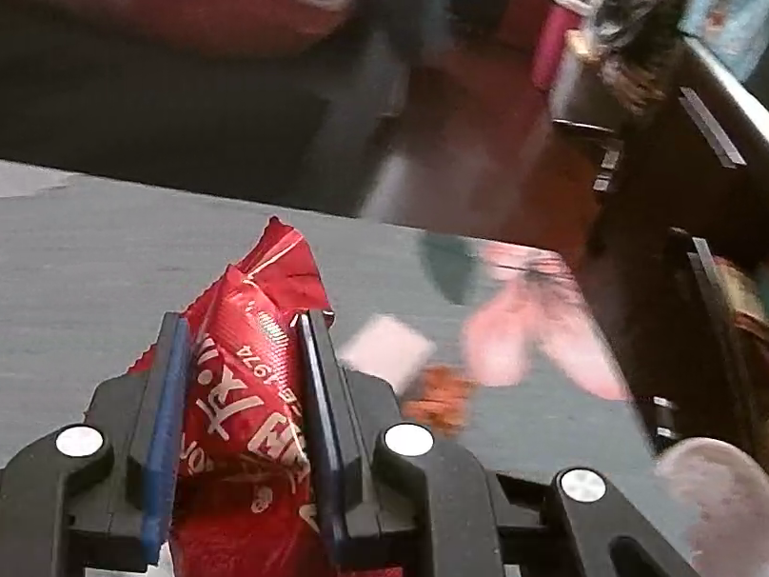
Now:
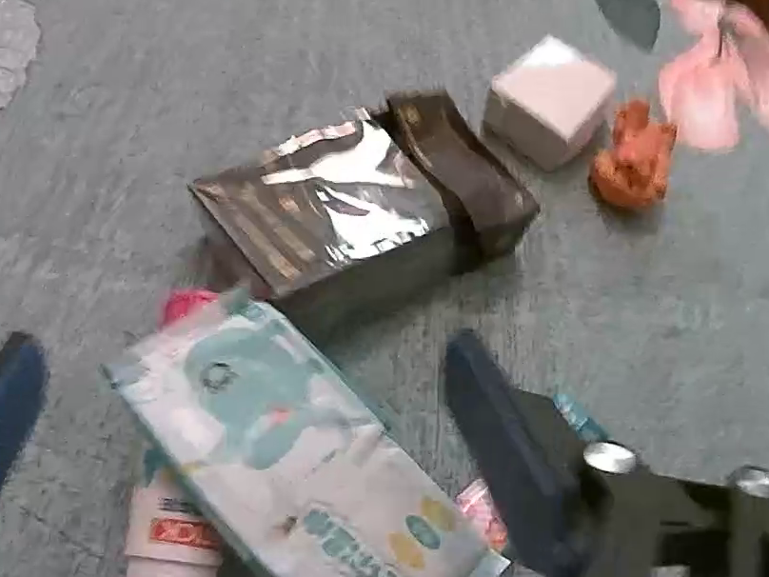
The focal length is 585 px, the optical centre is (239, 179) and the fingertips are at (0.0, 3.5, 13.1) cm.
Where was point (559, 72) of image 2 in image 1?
[386, 343]
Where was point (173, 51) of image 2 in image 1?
[95, 299]
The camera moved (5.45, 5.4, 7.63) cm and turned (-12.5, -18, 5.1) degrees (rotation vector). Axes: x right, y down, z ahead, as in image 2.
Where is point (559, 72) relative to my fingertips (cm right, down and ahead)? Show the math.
Match in image 1: (386, 343)
Lens distortion: too large to triangulate
Depth by eye ~ 19.5 cm
Right of the camera ~ 12.1 cm
Down from the camera ~ -4.1 cm
Offset = (right, down, depth) - fingertips = (12.1, -4.1, 19.5) - (0.0, 3.5, 13.1) = (12.1, -7.6, 6.4) cm
Would closing now pinch that exact spot? no
